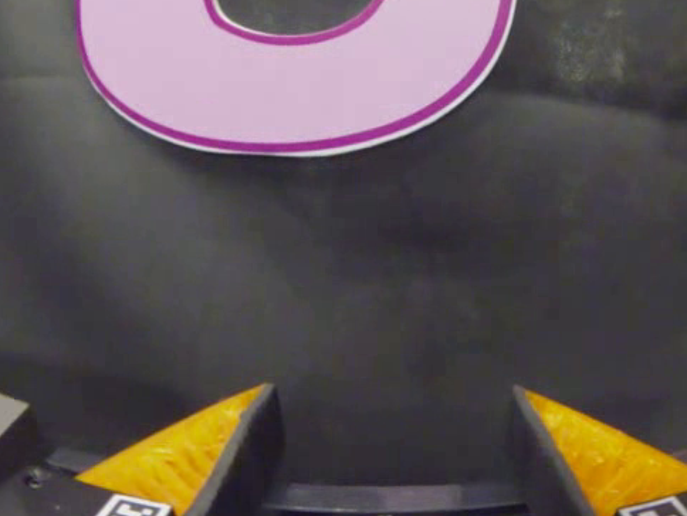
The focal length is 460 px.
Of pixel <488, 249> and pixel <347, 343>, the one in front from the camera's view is pixel <488, 249>.
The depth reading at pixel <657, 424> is 13 in.
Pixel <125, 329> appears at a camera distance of 13 in.
